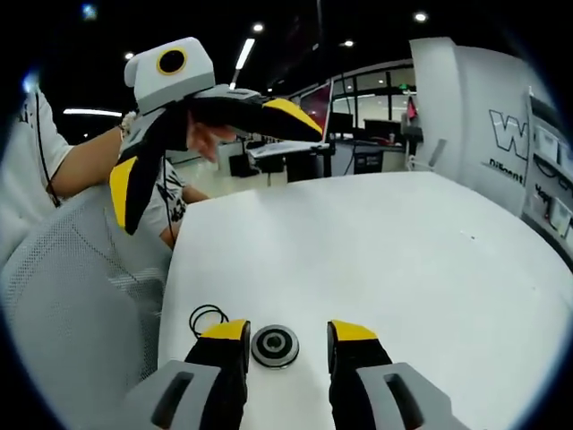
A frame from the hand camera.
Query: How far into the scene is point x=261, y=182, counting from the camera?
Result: 303.8 centimeters
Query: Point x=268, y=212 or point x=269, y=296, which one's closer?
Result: point x=269, y=296
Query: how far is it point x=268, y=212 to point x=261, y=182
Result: 275.0 centimeters
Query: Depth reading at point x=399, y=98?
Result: 208.8 centimeters
